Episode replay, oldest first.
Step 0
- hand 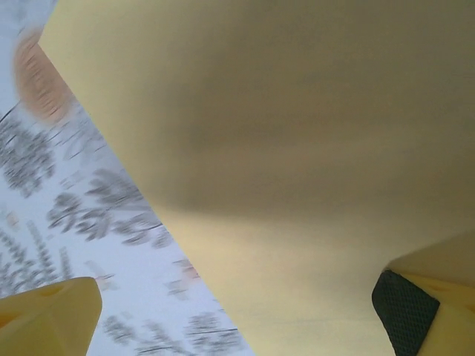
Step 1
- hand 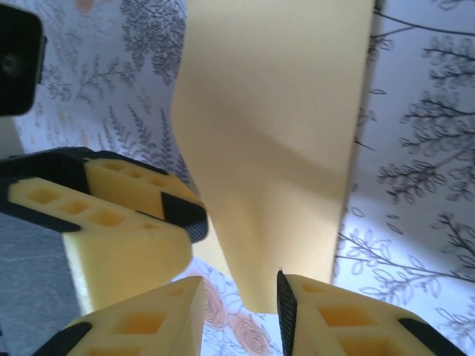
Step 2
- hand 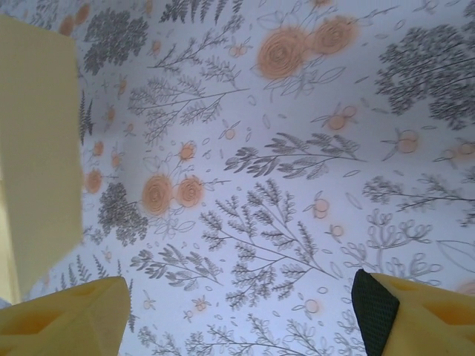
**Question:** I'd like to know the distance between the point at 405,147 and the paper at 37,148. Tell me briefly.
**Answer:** approx 255 mm

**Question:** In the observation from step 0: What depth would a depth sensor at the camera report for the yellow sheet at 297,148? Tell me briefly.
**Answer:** I'd estimate 93 mm.

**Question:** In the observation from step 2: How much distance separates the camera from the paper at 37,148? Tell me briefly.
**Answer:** Depth: 211 mm.

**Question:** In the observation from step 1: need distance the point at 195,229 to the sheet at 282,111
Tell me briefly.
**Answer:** Somewhere around 64 mm.

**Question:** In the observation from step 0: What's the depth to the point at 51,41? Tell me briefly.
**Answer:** Depth: 125 mm.

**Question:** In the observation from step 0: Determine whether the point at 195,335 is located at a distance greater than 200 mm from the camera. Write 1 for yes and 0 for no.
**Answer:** 0

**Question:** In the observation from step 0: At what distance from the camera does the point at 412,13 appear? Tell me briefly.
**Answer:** The point at 412,13 sits about 72 mm away.

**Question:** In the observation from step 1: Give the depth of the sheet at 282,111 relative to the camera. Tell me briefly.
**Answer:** 125 mm or so.

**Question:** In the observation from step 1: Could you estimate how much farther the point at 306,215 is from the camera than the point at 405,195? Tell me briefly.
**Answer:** 29 mm more distance.

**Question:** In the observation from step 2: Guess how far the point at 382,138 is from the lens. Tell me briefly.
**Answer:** Looks like 190 mm.

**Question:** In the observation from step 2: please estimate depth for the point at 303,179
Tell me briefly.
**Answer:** That's 213 mm.

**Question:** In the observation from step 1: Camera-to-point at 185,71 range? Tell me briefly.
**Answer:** About 162 mm.

